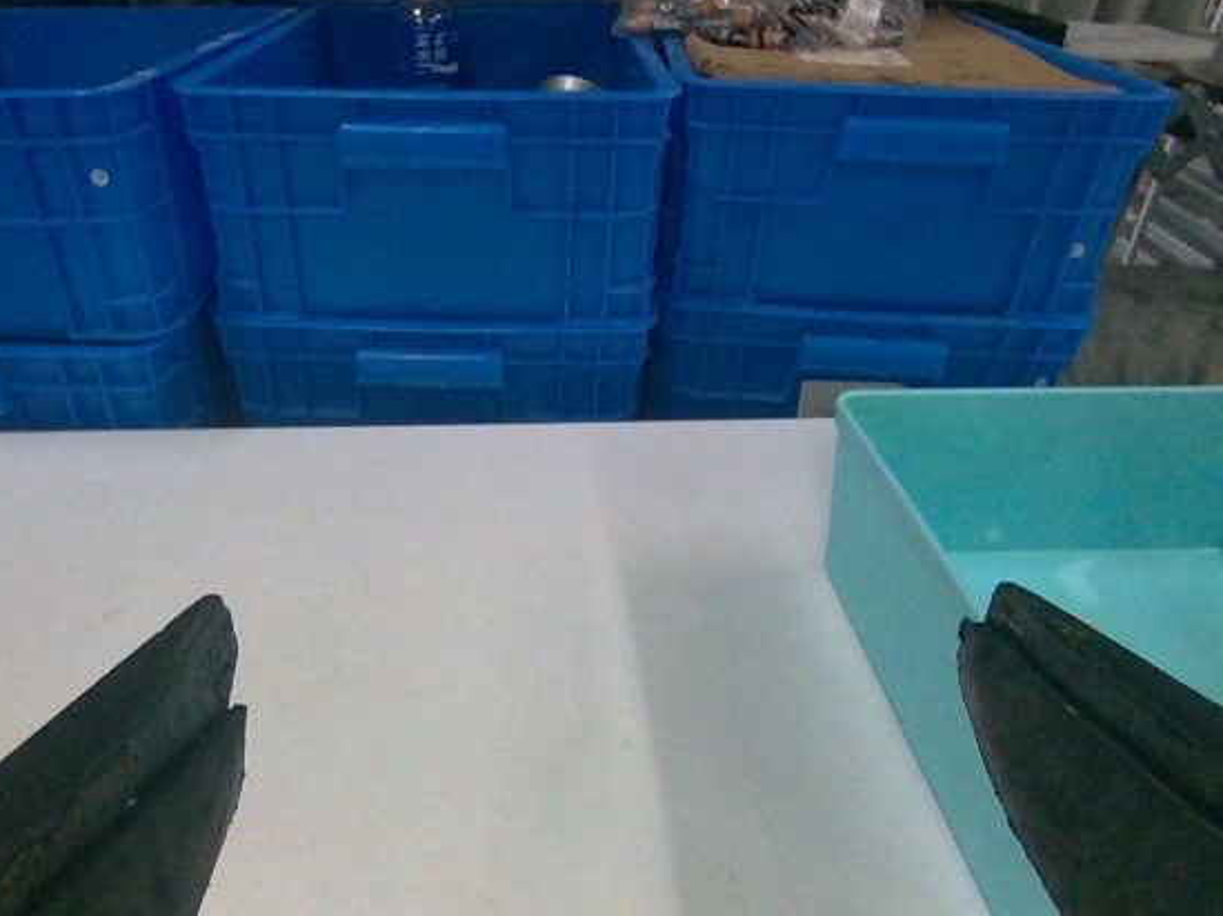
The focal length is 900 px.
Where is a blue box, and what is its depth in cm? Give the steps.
Pixel: (499, 198)
Edges: (202, 156), (660, 165)
Apparent size = sqrt((660 - 202)^2 + (165 - 156)^2) = 458 px
True size ≈ 28.7 cm
Distance = focal length * true size / apparent size = 900 * 28.7 / 458 = 56.4 cm
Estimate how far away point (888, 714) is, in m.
0.389
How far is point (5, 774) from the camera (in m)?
0.074
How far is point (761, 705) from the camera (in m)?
0.395
